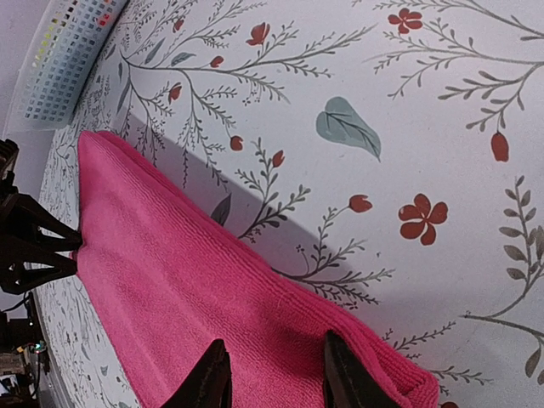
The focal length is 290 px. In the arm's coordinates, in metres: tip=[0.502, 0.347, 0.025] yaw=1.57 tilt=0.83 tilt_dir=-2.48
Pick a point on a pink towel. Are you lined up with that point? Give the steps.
Pink towel: at (174, 285)
Going straight down, the gripper lands at: (285, 346)
Gap right in the image ~ -0.063 m
Gap up in the image ~ 0.020 m
Image right, in the arm's axes = (cos(yaw), sin(yaw)) = (cos(1.57), sin(1.57)) = (0.001, 1.000)
Image up, in the arm's axes = (-sin(yaw), cos(yaw)) = (-1.000, 0.001)
Move = gap right * image right + gap up * image up = -0.063 * (0.001, 1.000) + 0.020 * (-1.000, 0.001) = (-0.020, -0.063) m
Target = tip + move = (0.502, 0.347) + (-0.020, -0.063) = (0.482, 0.284) m
Length of the move = sqrt((-0.020)**2 + (-0.063)**2) = 0.066 m
Lined up (within 0.02 m)? 0.066 >= 0.02, so no
